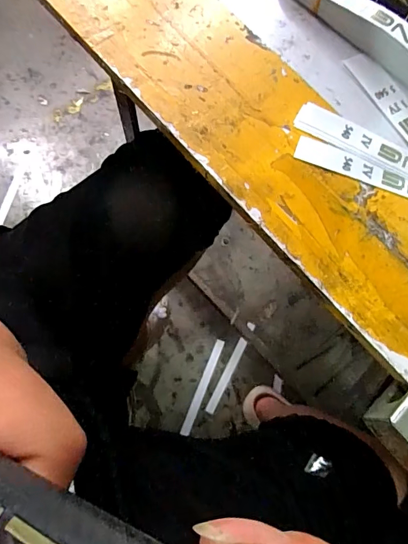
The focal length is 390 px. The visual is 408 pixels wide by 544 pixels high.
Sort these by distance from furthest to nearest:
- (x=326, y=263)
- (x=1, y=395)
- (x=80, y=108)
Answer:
1. (x=80, y=108)
2. (x=326, y=263)
3. (x=1, y=395)

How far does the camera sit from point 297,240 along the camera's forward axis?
0.257 metres

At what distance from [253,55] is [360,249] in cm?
17.1

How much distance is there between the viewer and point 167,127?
0.904ft

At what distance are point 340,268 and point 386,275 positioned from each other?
0.106ft

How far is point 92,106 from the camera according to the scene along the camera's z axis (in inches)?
43.20

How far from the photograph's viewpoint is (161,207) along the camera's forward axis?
0.463 m

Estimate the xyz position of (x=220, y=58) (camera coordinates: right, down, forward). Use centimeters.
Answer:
(1.3, -16.4, 29.2)

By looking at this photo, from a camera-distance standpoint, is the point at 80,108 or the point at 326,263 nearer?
the point at 326,263

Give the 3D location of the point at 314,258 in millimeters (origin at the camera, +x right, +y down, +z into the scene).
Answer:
(74, -10, 255)

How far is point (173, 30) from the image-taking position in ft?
0.971

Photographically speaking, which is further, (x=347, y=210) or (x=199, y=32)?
(x=199, y=32)

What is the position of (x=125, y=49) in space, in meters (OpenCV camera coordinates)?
(-0.058, -0.168, 0.290)

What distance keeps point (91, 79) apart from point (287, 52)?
97.9 centimetres

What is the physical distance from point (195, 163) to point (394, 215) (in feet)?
0.475

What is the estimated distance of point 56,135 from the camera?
3.499ft

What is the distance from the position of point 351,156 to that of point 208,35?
146 mm

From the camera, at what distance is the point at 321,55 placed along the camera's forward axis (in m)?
0.299

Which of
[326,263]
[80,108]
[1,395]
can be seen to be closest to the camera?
[1,395]

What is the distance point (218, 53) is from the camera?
0.293 metres

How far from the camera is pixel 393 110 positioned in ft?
0.949

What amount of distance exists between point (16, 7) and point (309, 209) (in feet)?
4.273

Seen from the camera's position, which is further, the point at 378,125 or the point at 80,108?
the point at 80,108
